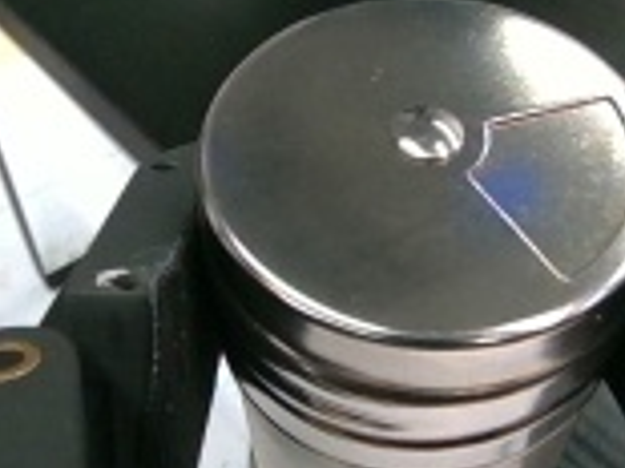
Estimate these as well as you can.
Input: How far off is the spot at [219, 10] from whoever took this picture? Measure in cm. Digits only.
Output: 27.0
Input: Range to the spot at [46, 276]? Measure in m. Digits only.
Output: 0.476
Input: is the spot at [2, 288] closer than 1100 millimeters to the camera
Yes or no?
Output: Yes.
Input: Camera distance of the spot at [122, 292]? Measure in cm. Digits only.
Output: 7.4
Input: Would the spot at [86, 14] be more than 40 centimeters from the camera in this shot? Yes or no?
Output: No.
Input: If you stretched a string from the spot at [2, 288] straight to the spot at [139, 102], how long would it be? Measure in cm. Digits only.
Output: 27.6
